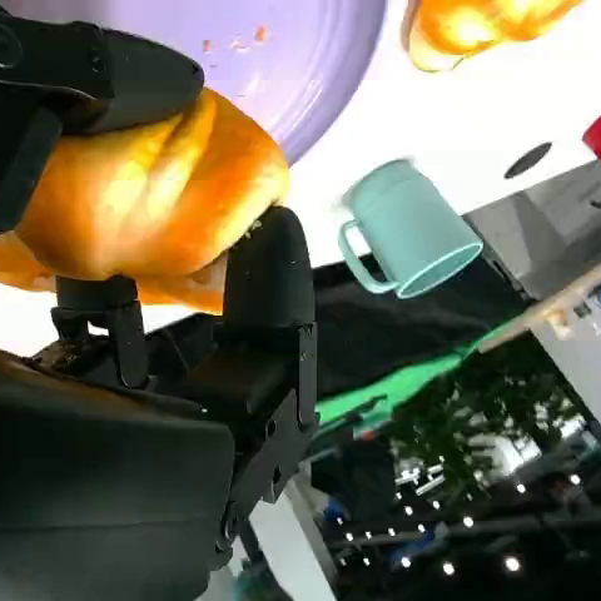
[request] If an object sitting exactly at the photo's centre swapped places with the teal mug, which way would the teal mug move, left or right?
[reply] left
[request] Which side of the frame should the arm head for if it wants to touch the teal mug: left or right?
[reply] right
